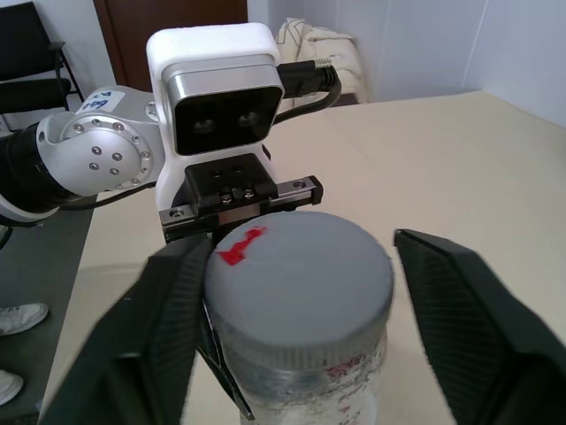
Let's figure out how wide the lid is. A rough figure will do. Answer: 45 mm
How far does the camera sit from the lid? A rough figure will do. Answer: 88 mm
